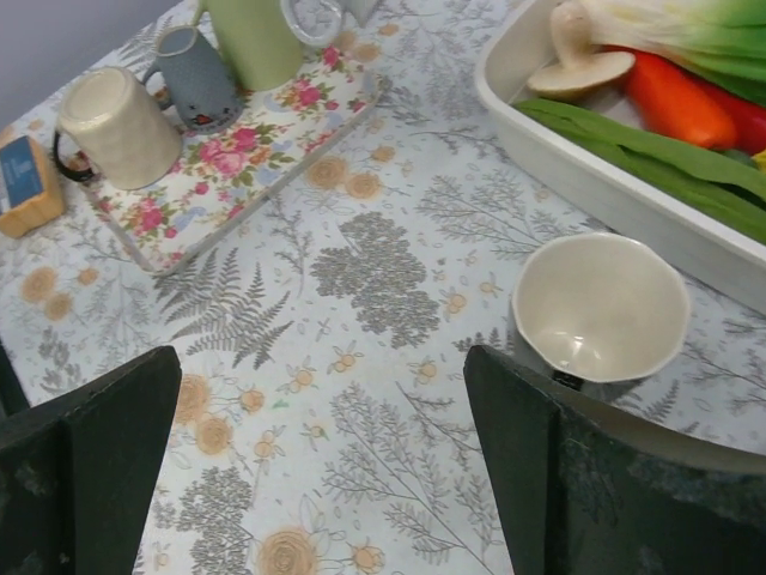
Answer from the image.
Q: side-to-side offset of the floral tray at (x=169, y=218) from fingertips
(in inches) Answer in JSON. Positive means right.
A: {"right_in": -5.9}
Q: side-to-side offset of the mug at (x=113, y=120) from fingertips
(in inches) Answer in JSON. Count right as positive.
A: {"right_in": -7.5}
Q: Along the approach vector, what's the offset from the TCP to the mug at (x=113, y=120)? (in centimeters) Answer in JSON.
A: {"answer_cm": 33.4}
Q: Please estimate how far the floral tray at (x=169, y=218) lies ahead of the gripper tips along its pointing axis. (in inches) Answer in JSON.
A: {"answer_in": 11.7}
